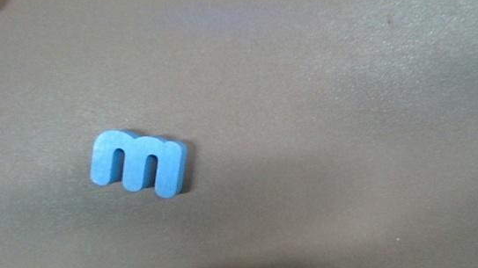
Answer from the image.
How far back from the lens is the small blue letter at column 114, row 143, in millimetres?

140 millimetres

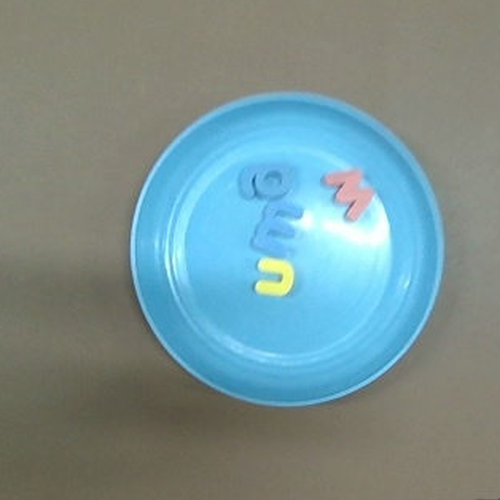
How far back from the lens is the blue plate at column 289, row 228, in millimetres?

406 millimetres

